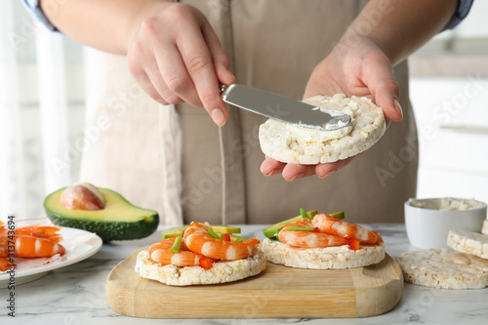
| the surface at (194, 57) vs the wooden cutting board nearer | the wooden cutting board |
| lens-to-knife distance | 672 mm |
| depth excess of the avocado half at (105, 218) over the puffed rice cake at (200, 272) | 149 mm |
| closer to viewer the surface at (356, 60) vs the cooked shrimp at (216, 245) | the cooked shrimp at (216, 245) |
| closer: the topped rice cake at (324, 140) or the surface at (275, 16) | the topped rice cake at (324, 140) |
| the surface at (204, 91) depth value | 672 mm |
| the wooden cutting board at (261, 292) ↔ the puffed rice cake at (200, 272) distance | 44 mm |
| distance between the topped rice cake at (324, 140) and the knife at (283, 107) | 41 mm |
